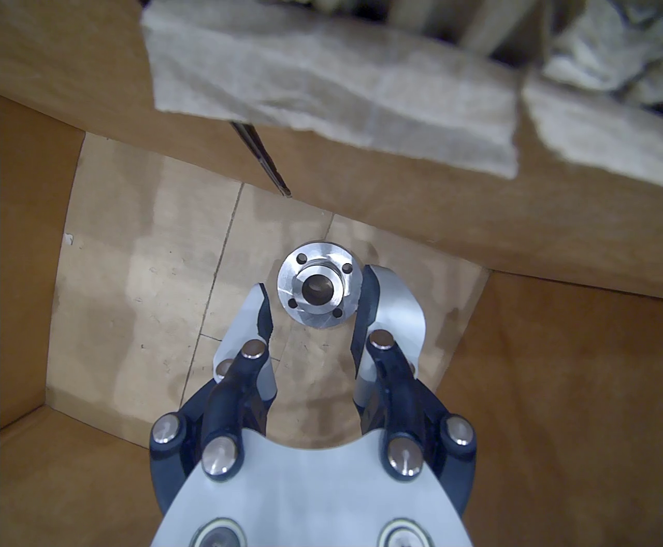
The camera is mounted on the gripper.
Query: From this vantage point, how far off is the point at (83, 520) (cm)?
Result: 14.0
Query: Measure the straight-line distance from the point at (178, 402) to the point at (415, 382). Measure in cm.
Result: 18.9
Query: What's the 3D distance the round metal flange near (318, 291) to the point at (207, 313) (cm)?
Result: 8.3
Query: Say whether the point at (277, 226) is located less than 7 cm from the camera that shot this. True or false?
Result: False.
